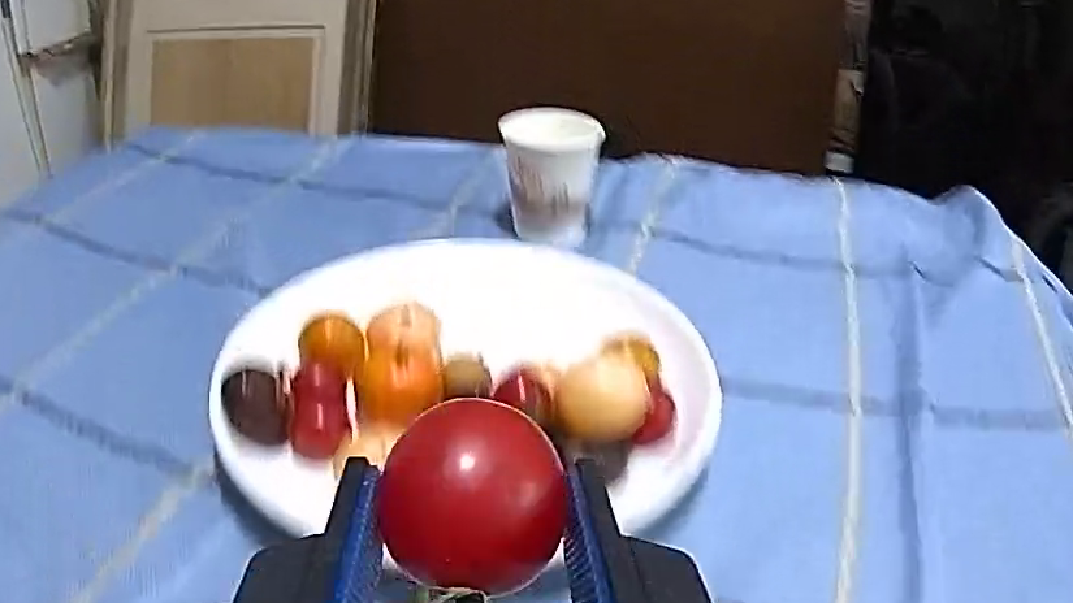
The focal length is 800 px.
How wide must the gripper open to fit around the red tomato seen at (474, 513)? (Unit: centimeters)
About 2.9 centimeters.
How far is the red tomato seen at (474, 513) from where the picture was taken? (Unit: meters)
0.110 meters from the camera.
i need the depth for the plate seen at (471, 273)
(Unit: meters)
Maybe 0.498 meters.
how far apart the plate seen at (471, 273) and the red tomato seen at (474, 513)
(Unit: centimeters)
Roughly 39.0 centimeters.
